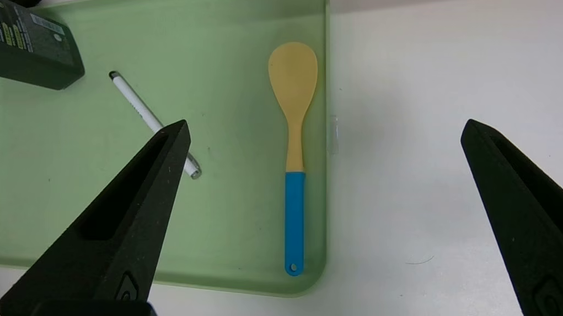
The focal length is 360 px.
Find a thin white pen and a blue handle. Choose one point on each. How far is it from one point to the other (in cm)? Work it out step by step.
Thin white pen: at (193, 171), depth ~ 30.7 cm
Blue handle: at (294, 176), depth ~ 27.5 cm
Offset across the image ~ 8.6 cm
Depth offset = 30.7 - 27.5 = 3.2 cm
Total distance = sqrt(offset across the image**2 + depth offset**2) = sqrt(8.6**2 + 3.2**2) = 9.2 cm
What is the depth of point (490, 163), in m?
0.108
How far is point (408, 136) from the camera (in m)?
0.272
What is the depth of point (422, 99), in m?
0.273
